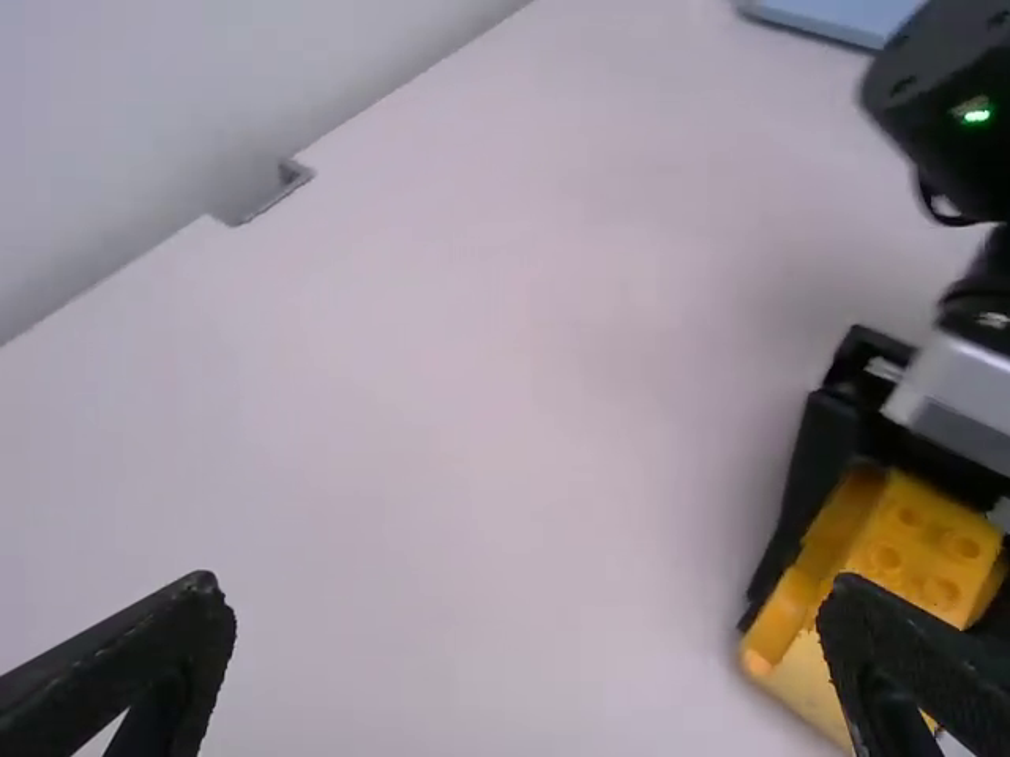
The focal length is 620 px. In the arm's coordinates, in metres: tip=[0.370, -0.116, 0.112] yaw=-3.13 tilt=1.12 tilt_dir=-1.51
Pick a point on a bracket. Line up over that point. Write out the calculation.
Bracket: at (267, 191)
Where the gripper would land: (567, 743)
Error right in the image ≈ -0.178 m
Error up in the image ≈ 0.318 m
Image right, in the arm's axes = (cos(yaw), sin(yaw)) = (cos(-3.13), sin(-3.13)) = (-1.000, -0.012)
Image up, in the arm's axes = (-sin(yaw), cos(yaw)) = (0.012, -1.000)
Move = error right × image right + error up × image up = -0.178 × (-1.000, -0.012) + 0.318 × (0.012, -1.000) = (0.182, -0.316) m
New position = tip + move = (0.370, -0.116) + (0.182, -0.316) = (0.552, -0.432) m
Length of the move = √(0.182² + (-0.316)²) = 0.365 m
Lined up before moving (within 0.02 m)? 0.365 ≥ 0.02, so no
